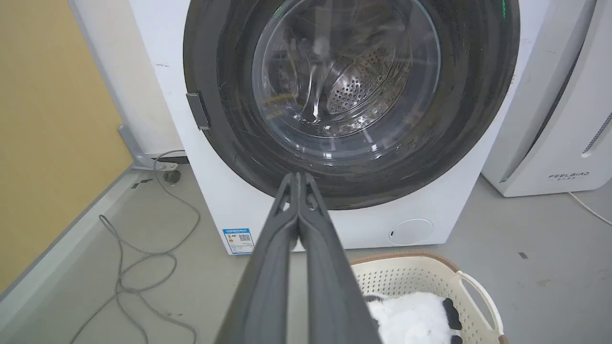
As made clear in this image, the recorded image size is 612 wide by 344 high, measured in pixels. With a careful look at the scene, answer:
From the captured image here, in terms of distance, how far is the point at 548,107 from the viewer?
598mm

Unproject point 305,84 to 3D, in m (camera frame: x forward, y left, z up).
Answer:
(0.422, -0.006, 0.146)

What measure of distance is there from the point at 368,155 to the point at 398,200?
14.5cm

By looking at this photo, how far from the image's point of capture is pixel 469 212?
751mm

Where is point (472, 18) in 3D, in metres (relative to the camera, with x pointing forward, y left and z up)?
(0.295, -0.227, 0.195)

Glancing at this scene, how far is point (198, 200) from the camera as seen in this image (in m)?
0.91

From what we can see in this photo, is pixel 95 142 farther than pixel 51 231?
Yes

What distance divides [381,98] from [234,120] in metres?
0.27

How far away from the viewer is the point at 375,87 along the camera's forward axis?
1.409 feet

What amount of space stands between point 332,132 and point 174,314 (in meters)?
0.59

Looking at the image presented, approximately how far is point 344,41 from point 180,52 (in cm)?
25.5

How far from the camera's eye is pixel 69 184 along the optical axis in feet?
2.44

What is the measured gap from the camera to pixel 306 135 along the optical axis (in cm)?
47.9

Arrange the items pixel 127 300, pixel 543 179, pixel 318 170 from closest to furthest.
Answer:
pixel 318 170 < pixel 127 300 < pixel 543 179

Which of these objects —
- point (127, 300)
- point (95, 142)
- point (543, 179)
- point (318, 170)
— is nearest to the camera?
point (318, 170)

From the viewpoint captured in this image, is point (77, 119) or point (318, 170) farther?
point (77, 119)

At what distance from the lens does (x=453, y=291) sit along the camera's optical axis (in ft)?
1.46

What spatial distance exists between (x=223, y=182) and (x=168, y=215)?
507 millimetres

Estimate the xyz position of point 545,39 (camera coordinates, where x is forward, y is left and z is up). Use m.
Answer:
(0.561, -0.637, 0.329)

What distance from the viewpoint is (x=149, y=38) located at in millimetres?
341

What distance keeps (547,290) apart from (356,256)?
47.1cm

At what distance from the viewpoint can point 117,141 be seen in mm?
938

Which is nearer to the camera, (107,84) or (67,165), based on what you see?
(67,165)
